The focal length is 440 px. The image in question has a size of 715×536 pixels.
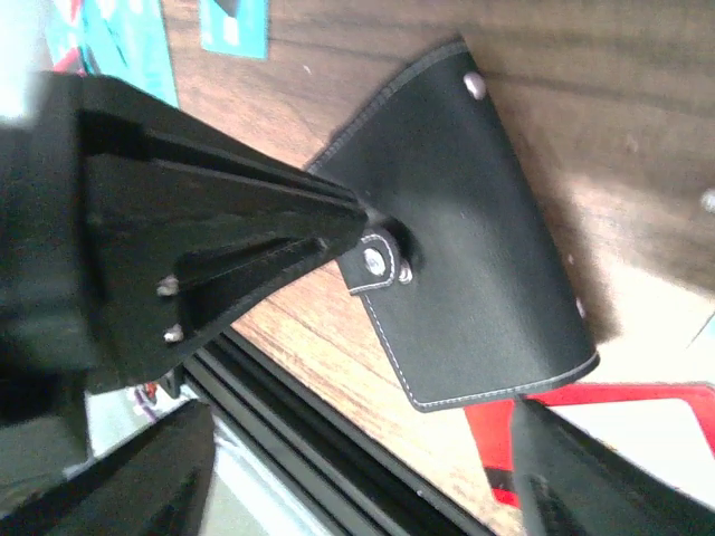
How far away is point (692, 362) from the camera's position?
119 mm

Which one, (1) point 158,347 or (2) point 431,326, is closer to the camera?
(1) point 158,347

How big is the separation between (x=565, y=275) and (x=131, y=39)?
29.4 cm

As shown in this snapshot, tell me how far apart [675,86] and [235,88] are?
0.188 m

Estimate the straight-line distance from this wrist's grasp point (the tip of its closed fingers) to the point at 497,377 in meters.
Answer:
0.059

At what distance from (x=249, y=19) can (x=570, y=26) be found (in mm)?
144

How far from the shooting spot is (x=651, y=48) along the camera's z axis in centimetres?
10.6

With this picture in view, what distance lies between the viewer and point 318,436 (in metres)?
0.268

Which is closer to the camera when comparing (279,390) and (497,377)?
(497,377)

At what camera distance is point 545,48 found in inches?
4.78

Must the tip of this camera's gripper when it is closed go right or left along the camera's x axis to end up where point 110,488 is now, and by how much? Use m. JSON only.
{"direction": "left", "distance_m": 0.035}

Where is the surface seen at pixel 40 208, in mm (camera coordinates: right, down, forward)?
(-53, -10, 72)

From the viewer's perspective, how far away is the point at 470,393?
14.6cm

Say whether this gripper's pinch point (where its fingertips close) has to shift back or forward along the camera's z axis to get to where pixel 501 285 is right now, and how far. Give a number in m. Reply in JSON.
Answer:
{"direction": "forward", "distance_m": 0.033}

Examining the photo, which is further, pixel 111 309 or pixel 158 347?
pixel 158 347

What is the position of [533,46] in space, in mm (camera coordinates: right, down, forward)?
(51, -63, 123)

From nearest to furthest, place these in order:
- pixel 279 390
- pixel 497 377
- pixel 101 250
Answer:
pixel 101 250, pixel 497 377, pixel 279 390

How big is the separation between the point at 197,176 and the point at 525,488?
95 millimetres

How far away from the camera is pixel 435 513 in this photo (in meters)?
0.216

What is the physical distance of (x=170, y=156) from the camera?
105mm

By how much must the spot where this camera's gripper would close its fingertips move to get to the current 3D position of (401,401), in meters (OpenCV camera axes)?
(0.020, 0.028, 0.109)

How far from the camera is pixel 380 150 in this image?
145 mm

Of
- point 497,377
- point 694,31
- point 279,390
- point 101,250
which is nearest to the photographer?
point 101,250

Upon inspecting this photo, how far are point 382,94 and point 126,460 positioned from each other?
0.120 meters

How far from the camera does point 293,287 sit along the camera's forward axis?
23.7 centimetres

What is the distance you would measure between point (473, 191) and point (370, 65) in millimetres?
70

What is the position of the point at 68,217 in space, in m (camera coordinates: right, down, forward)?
(-0.048, -0.009, 0.073)
